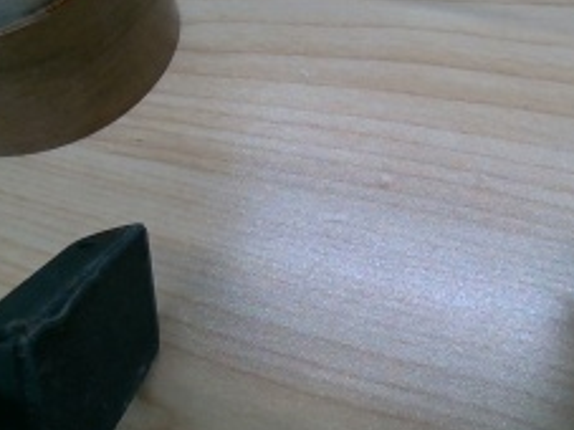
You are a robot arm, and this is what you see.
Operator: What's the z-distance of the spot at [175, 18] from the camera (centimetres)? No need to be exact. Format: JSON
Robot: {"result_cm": 14}
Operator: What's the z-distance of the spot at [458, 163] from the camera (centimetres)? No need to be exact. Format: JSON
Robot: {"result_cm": 12}
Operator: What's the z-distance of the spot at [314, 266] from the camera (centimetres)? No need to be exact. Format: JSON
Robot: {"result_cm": 11}
